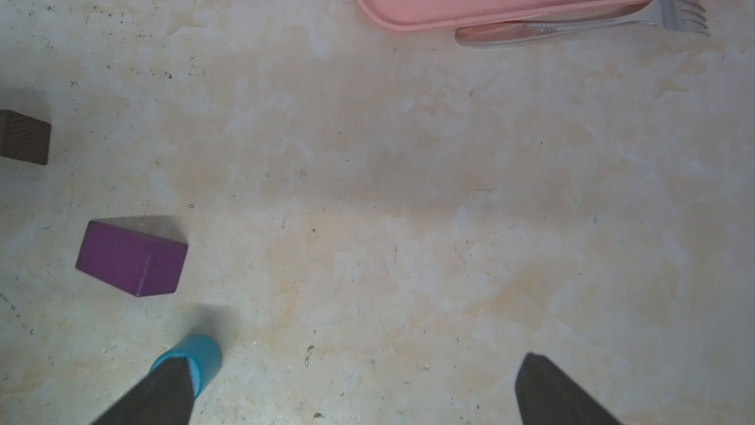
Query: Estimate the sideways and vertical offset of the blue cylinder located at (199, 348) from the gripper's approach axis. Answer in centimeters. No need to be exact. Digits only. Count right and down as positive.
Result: [-9, 9]
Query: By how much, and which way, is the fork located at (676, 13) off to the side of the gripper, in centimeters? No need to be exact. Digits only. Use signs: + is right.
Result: 22
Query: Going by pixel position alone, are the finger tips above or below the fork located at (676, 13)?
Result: Below.
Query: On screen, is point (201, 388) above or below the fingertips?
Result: Below.
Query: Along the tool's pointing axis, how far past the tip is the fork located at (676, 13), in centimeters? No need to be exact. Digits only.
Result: 20
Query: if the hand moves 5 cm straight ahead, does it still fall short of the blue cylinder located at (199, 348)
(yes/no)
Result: Yes.
